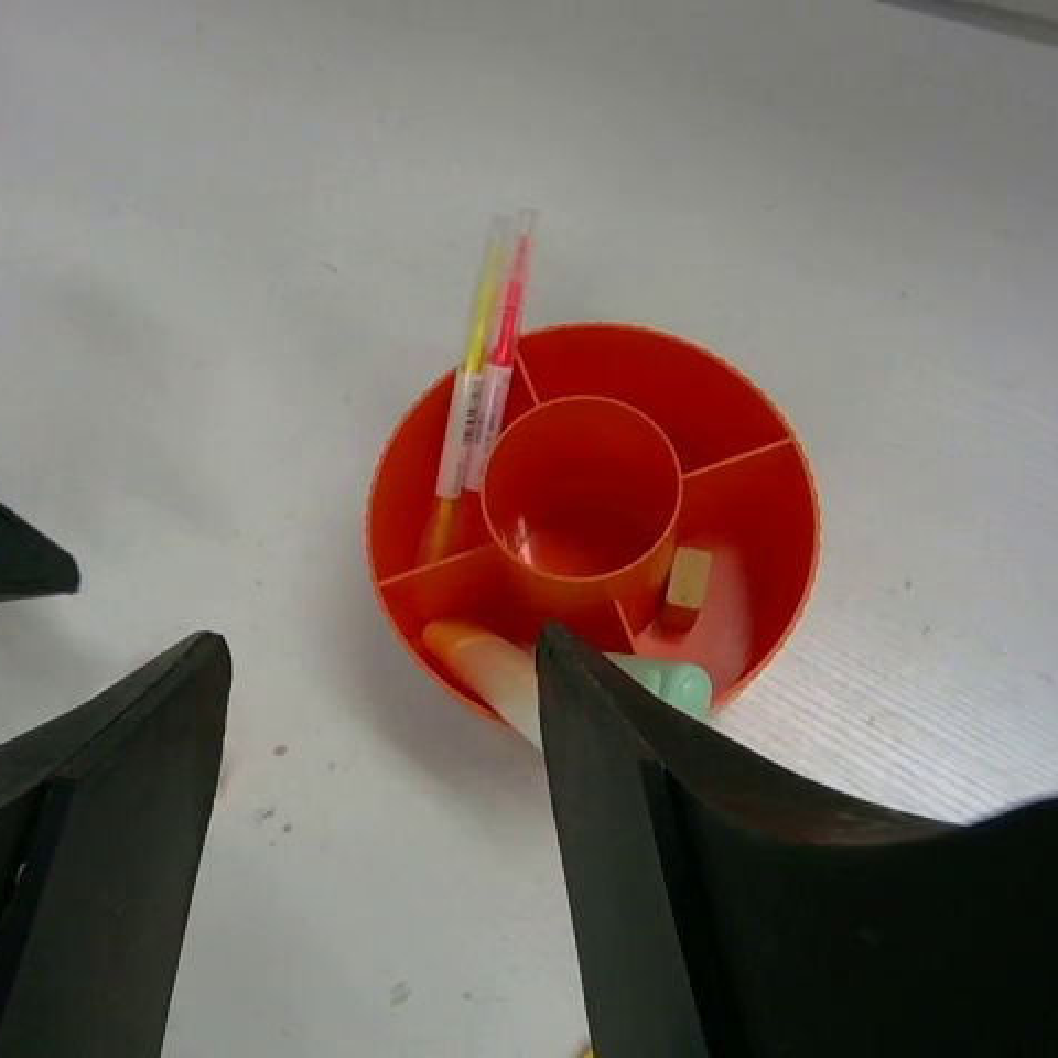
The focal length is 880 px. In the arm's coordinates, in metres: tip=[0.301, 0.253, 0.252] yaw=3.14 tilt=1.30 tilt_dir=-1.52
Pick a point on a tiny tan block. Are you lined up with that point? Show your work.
Tiny tan block: pixel (686, 585)
Going straight down, the gripper lands at: (515, 809)
Gap right in the picture ≈ 0.071 m
Gap up in the picture ≈ 0.066 m
Picture right, in the arm's axes = (cos(yaw), sin(yaw)) = (cos(3.14), sin(3.14)) = (-1.000, 0.002)
Picture up, in the arm's axes = (-sin(yaw), cos(yaw)) = (-0.002, -1.000)
Move = gap right * picture right + gap up * picture up = 0.071 * (-1.000, 0.002) + 0.066 * (-0.002, -1.000) = (-0.071, -0.066) m
New position = tip + move = (0.301, 0.253) + (-0.071, -0.066) = (0.230, 0.187) m
Distance to move = sqrt((-0.071)^2 + (-0.066)^2) = 0.097 m
Lined up (within 0.02 m)? 0.097 >= 0.02, so no
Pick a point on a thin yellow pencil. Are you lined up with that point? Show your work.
Thin yellow pencil: pixel (474, 353)
Going straight down, the gripper lands at: (515, 809)
Gap right in the picture ≈ 0.006 m, ignoring height (the point only appears left of the landing spot because of the viewpoint)
Gap up in the picture ≈ 0.142 m
Picture right, in the arm's axes = (cos(yaw), sin(yaw)) = (cos(3.14), sin(3.14)) = (-1.000, 0.002)
Picture up, in the arm's axes = (-sin(yaw), cos(yaw)) = (-0.002, -1.000)
Move = gap right * picture right + gap up * picture up = 0.006 * (-1.000, 0.002) + 0.142 * (-0.002, -1.000) = (-0.006, -0.142) m
New position = tip + move = (0.301, 0.253) + (-0.006, -0.142) = (0.295, 0.111) m
Distance to move = sqrt((-0.006)^2 + (-0.142)^2) = 0.142 m
Lined up (within 0.02 m)? 0.142 >= 0.02, so no
